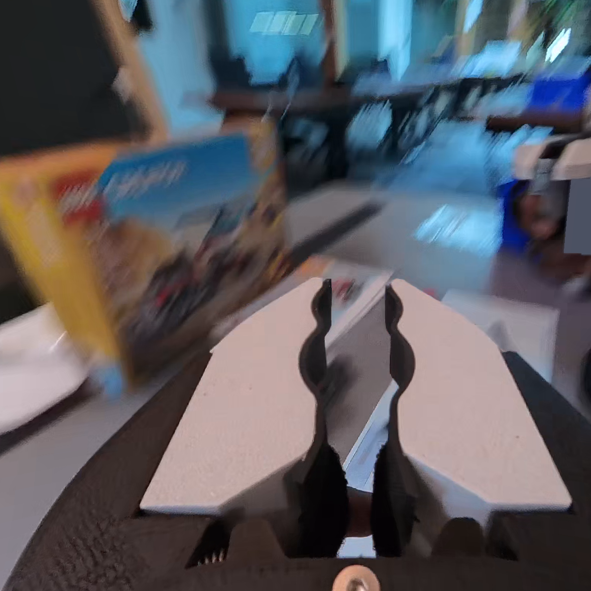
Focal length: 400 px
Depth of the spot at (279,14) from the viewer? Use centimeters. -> 524.2 centimeters
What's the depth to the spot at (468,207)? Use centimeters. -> 73.9 centimeters
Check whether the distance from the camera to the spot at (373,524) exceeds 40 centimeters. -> No
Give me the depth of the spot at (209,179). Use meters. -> 0.404 meters
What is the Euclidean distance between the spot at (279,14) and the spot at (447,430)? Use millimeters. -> 6222 millimeters
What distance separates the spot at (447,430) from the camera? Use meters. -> 0.070 meters
